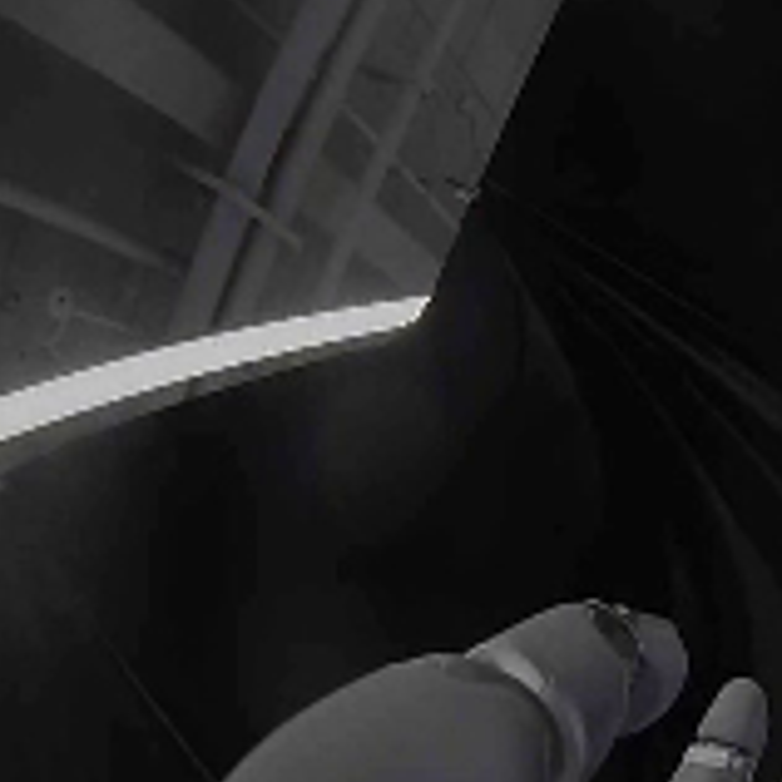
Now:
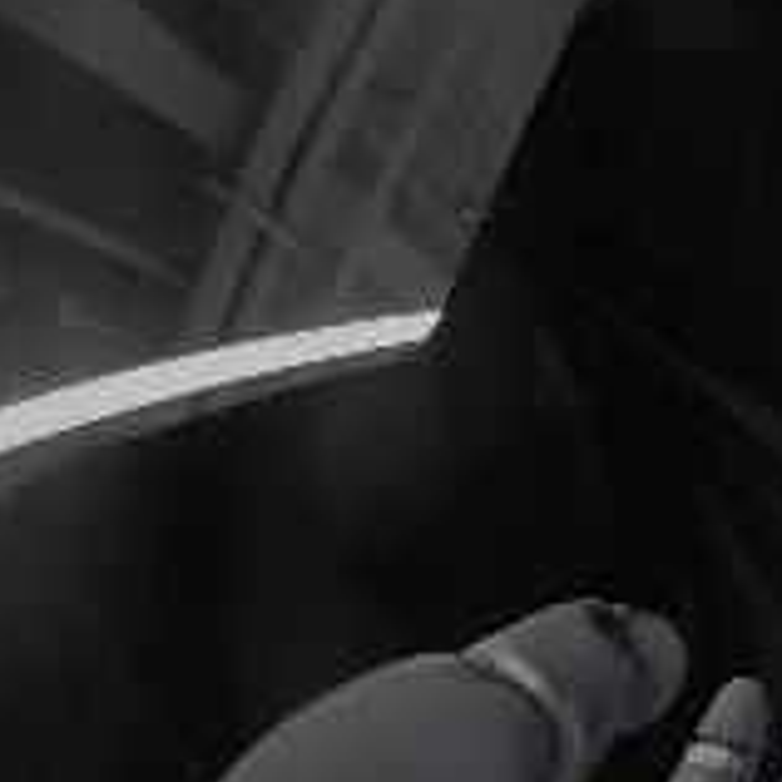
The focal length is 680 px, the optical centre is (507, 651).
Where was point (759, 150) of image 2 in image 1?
[749, 124]
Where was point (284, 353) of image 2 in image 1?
[278, 339]
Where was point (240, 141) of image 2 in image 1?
[229, 129]
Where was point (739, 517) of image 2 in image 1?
[734, 490]
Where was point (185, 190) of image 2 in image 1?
[176, 179]
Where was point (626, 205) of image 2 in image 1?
[616, 181]
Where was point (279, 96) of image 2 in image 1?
[268, 83]
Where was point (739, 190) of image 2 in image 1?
[730, 164]
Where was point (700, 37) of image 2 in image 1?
[689, 12]
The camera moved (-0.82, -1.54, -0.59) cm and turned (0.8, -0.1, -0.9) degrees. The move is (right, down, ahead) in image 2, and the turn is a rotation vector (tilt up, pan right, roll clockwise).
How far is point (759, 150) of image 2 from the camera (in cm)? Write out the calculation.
Same point in image 1: (749, 124)
Lens distortion: too large to triangulate
Depth by eye ≈ 129.8 cm
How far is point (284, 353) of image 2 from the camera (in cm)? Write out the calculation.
Same point in image 1: (278, 339)
Lens distortion: too large to triangulate
Depth by eye ≈ 200.5 cm
